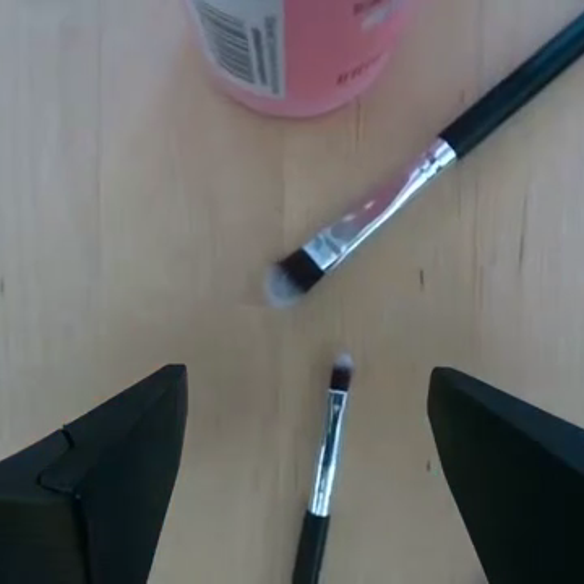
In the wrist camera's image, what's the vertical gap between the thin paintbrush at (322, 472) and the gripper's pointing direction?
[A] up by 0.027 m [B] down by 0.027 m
[B]
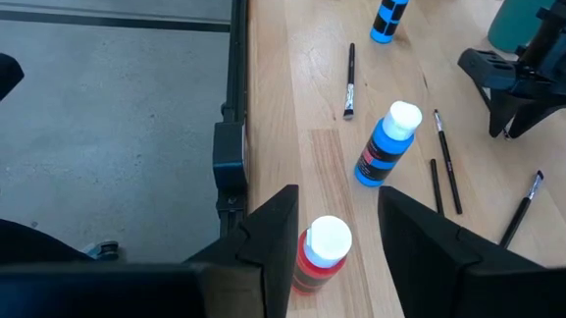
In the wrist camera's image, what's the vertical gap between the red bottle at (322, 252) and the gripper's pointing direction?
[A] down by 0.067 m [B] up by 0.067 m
[A]
